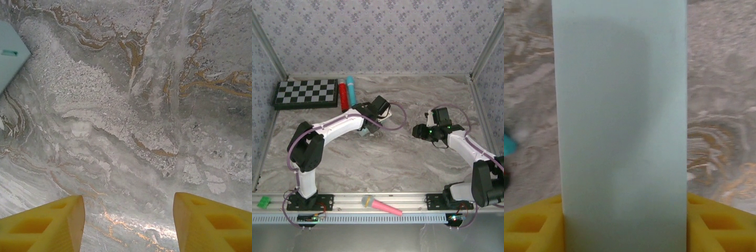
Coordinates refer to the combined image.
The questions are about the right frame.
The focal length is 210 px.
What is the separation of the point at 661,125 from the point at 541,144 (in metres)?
0.19

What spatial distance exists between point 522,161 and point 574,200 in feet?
0.65

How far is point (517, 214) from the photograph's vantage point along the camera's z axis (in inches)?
2.67

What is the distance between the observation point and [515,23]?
0.21 meters

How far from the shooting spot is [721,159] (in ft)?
0.52

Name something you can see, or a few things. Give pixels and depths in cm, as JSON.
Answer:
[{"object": "paper box", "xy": [619, 105], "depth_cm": 6.2}]

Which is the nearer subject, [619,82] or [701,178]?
[619,82]

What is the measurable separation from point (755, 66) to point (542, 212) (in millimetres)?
155

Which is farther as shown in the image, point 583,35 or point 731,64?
point 731,64

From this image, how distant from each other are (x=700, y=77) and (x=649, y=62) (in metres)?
0.11

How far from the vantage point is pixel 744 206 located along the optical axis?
0.16 metres

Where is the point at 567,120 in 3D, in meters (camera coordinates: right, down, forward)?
(-0.019, -0.002, 0.064)

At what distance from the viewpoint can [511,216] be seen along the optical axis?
6.6 cm

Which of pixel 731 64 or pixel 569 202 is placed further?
pixel 731 64

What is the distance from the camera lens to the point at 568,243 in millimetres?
69

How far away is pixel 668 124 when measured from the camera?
6.2 cm

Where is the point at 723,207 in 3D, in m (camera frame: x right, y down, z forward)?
(0.033, 0.029, 0.073)

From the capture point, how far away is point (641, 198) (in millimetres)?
64
